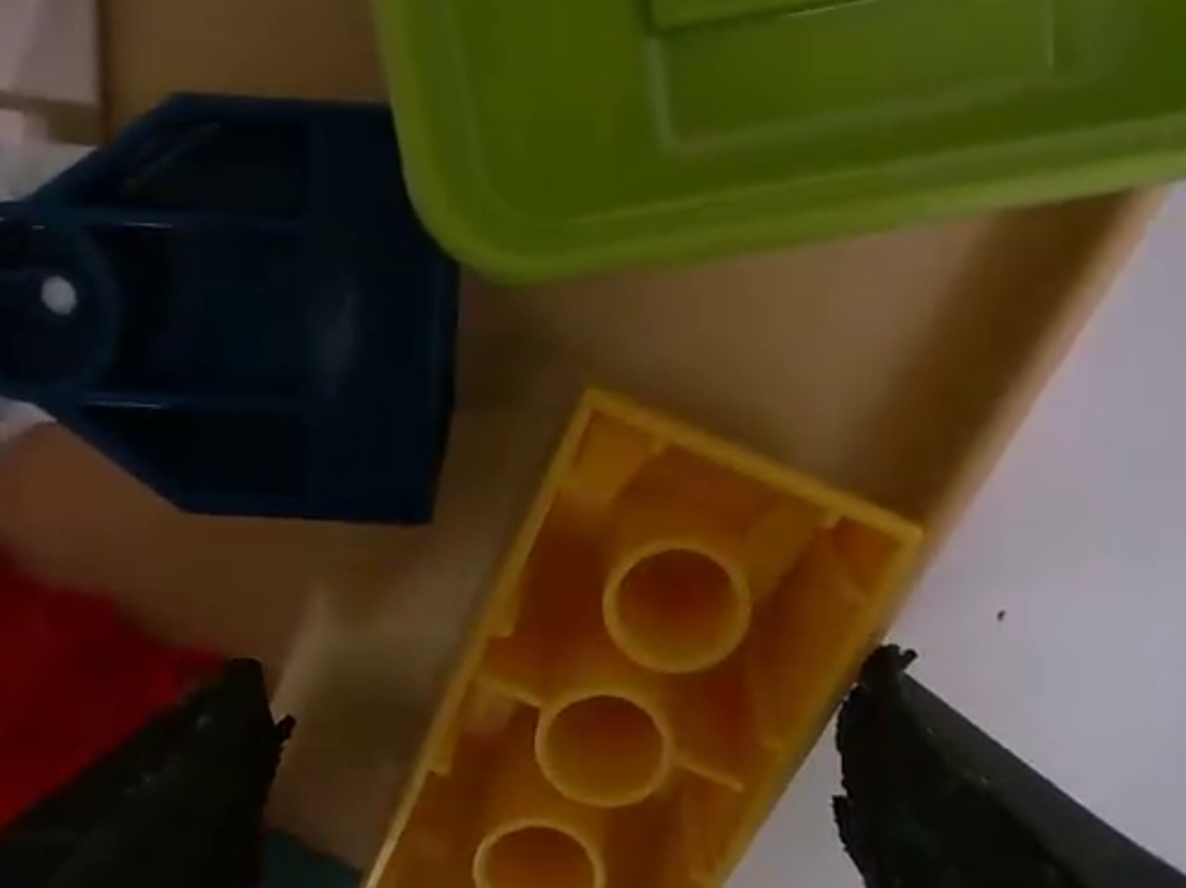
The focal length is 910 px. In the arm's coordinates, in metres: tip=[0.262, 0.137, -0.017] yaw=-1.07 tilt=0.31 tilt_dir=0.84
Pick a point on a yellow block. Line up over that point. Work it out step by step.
Yellow block: at (608, 738)
Going straight down, the gripper lands at: (550, 714)
Error right in the image ~ 0.006 m
Error up in the image ~ 0.001 m
Image right, in the arm's axes = (cos(yaw), sin(yaw)) = (cos(-1.07), sin(-1.07)) = (0.480, -0.877)
Image up, in the arm's axes = (-sin(yaw), cos(yaw)) = (0.877, 0.480)
Move = error right * image right + error up * image up = 0.006 * (0.480, -0.877) + 0.001 * (0.877, 0.480) = (0.004, -0.005) m
Goal = tip + move = (0.262, 0.137) + (0.004, -0.005) = (0.266, 0.132) m
Distance to move = sqrt(0.004**2 + (-0.005)**2) = 0.006 m
Lined up before the move (within 0.02 m)? 0.006 < 0.02, so yes
